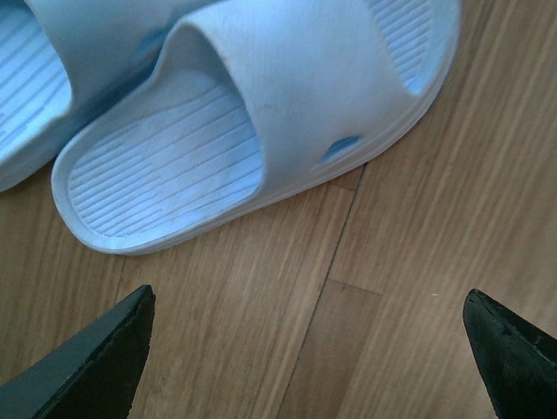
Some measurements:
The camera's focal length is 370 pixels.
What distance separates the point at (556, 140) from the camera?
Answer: Roughly 19.8 cm.
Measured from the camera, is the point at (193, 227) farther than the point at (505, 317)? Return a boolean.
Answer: True
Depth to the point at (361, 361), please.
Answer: Roughly 21.4 cm.
